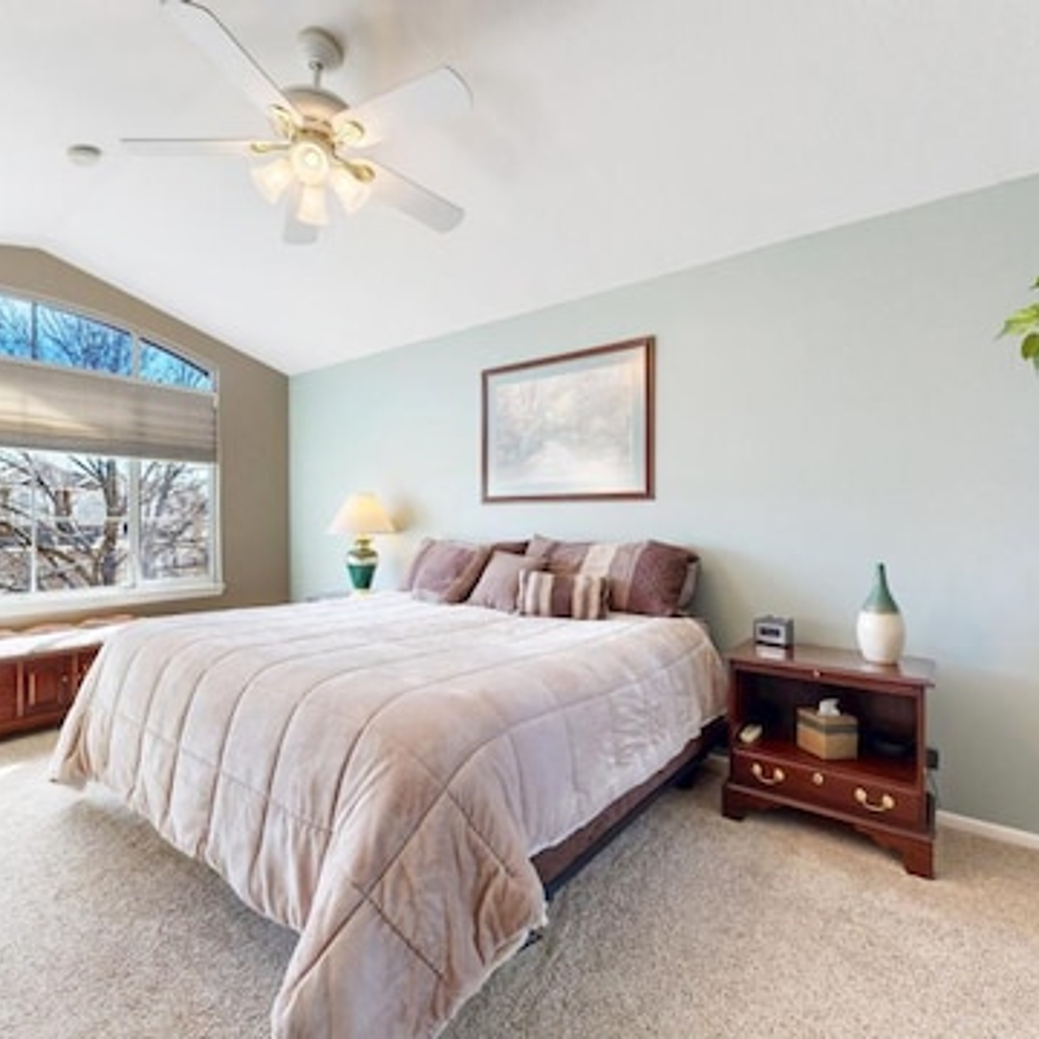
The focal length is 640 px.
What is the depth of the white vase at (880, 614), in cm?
239.8
